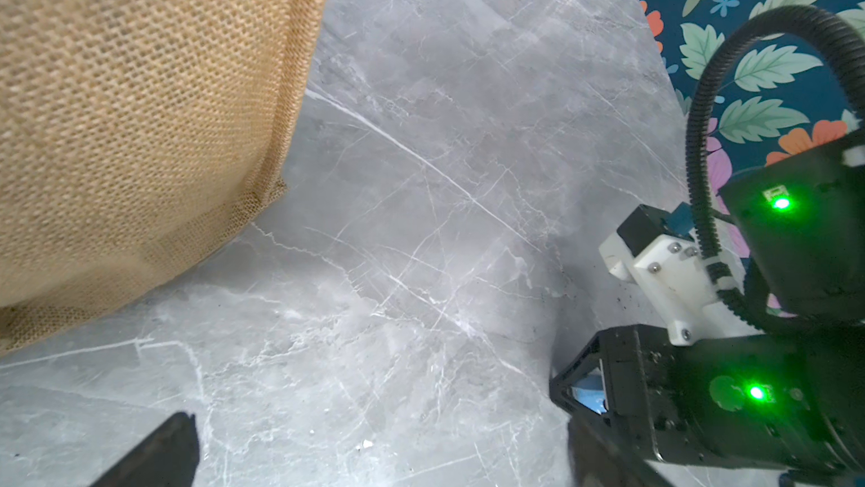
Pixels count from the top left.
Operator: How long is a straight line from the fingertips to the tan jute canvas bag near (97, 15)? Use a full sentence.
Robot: The distance from the fingertips to the tan jute canvas bag near (97, 15) is 11.0 centimeters.
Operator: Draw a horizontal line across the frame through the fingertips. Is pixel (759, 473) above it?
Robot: No.
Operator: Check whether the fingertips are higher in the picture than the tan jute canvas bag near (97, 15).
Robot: No.
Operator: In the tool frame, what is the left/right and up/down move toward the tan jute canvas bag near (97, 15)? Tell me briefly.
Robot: It's 6.1 centimeters to the left and 8.7 centimeters up.
